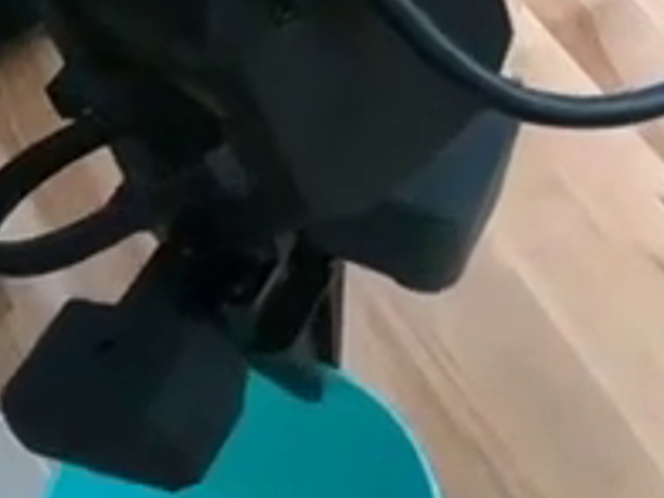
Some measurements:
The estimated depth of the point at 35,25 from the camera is 67.6 cm.
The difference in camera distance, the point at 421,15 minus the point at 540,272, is -31.1 cm.
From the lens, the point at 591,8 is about 60.2 cm away.
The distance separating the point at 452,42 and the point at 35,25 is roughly 50.5 cm.
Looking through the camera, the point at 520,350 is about 51.0 cm away.
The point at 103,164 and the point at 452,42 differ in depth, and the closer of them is the point at 452,42.
